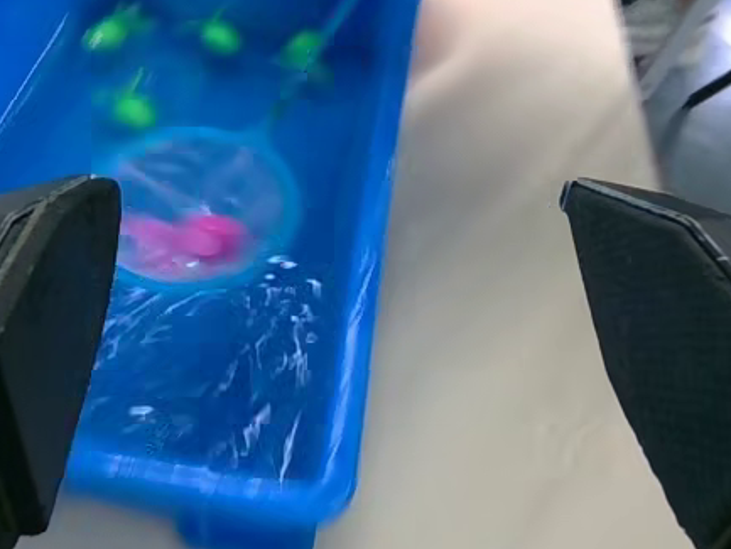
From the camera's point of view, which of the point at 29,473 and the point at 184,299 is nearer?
the point at 29,473

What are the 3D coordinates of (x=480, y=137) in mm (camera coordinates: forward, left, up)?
(353, -59, 72)

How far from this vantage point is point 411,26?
0.959 ft

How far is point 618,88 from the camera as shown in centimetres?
40.5

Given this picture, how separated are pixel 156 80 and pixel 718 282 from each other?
29.4 cm

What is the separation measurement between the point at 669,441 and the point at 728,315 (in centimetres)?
1.8

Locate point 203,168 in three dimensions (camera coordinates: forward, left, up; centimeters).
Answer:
(28.5, 7.2, 4.7)

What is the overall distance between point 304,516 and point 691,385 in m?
0.115

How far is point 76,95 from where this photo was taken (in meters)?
0.298

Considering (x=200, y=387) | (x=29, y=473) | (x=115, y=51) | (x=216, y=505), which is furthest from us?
(x=115, y=51)

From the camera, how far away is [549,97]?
0.386 meters

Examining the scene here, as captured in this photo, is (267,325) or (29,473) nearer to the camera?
(29,473)

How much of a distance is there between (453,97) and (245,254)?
167mm

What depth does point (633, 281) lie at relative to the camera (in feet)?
0.281

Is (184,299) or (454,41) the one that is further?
(454,41)

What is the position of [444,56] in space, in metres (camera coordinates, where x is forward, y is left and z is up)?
(0.382, -0.045, 0.126)

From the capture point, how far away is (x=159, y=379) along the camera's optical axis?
0.741 ft

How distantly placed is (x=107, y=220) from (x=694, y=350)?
0.241 feet

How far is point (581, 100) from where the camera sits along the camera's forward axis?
39.2 cm

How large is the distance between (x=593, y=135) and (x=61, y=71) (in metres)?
0.283

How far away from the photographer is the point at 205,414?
22.3 cm

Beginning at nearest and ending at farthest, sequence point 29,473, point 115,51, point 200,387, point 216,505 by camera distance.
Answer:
point 29,473 → point 216,505 → point 200,387 → point 115,51

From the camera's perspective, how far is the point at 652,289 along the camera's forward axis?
3.20 inches
